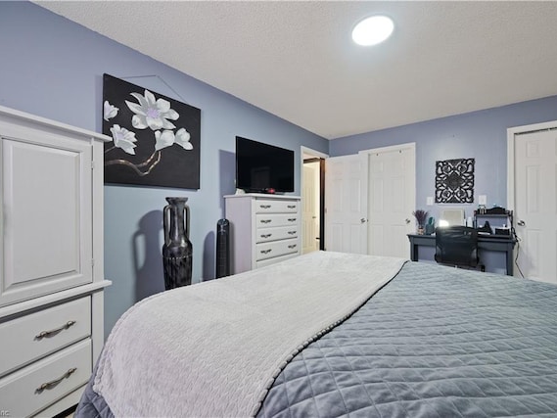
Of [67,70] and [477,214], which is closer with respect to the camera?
[67,70]

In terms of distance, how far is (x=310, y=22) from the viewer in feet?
5.73

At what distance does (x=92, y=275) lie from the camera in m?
1.53

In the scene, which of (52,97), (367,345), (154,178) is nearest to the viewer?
(367,345)

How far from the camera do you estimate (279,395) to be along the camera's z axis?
0.56m

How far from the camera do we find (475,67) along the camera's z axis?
7.30ft

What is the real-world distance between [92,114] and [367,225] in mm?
3901

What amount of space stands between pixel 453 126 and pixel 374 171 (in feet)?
4.17

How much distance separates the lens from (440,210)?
140 inches

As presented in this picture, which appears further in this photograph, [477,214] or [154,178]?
[477,214]

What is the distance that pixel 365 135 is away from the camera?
14.2 ft

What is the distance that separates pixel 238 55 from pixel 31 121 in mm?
1549

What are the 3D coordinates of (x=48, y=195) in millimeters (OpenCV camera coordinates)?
(-1197, -71, 1351)

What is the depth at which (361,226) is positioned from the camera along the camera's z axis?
427cm

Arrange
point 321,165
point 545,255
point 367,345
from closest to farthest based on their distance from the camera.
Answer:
point 367,345 < point 545,255 < point 321,165

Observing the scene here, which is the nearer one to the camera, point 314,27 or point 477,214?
point 314,27

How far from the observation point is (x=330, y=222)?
15.4 feet

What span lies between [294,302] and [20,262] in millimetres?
1334

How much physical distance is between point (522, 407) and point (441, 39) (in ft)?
7.71

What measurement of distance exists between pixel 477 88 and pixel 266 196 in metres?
2.62

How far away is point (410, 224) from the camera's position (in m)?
3.82

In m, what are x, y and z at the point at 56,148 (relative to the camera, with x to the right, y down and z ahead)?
(-1.18, -0.32, 1.38)

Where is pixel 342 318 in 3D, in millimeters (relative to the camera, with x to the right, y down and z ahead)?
(231, 393, 877)
